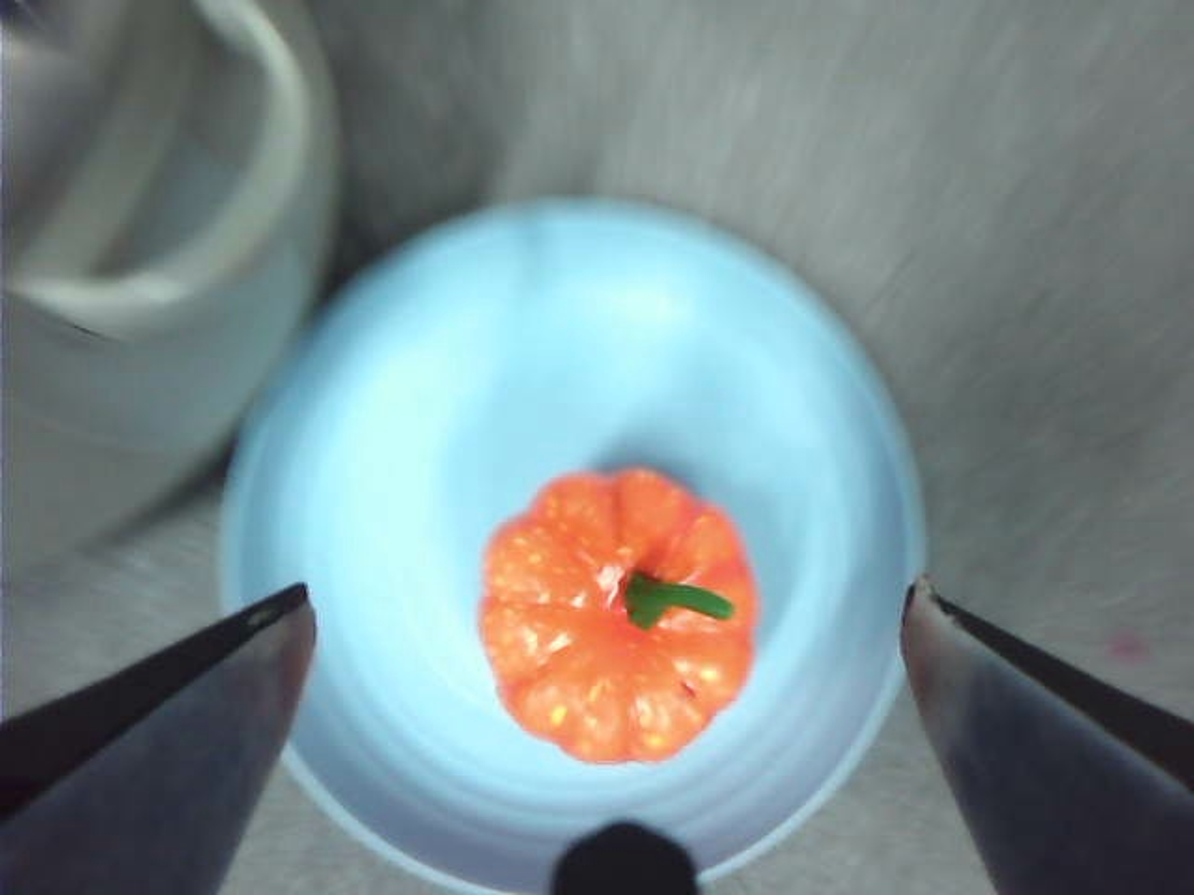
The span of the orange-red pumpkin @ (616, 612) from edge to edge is 7.0 cm.
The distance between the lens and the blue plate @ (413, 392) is 27.5 cm.
